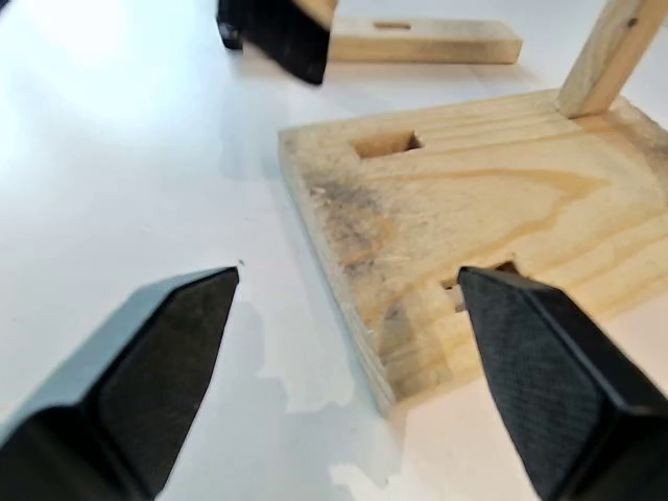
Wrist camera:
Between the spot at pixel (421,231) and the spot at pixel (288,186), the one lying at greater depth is the spot at pixel (288,186).
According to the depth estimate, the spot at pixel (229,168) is 168 mm from the camera.
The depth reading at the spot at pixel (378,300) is 113 mm.
